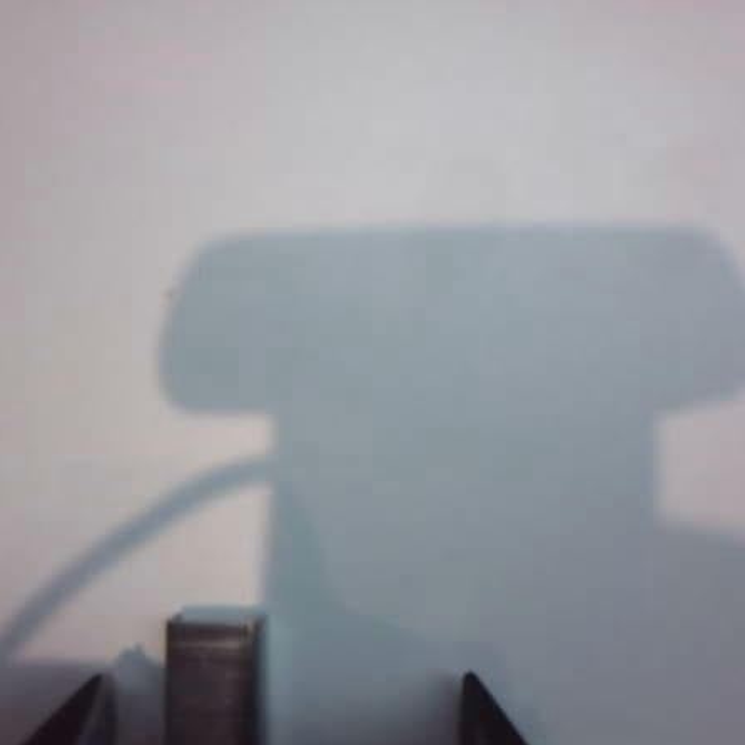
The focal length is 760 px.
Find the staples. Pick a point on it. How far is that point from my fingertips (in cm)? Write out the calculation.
Where the fingertips would meet: at (284, 694), depth: about 9.6 cm
Staples: at (212, 712), depth: about 9.6 cm
Forward = object depth - fingertip depth = 9.6 - 9.6 = 0.0 cm
Right of the fingertips: about -0.9 cm
Down from the fingertips: about 0.2 cm
Total distance = sqrt(forward^2 + right^2 + down^2) = sqrt(0.0^2 + (-0.9)^2 + 0.2^2) = 0.9 cm
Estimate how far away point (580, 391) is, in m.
0.100
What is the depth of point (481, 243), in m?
0.102
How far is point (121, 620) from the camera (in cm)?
10.4
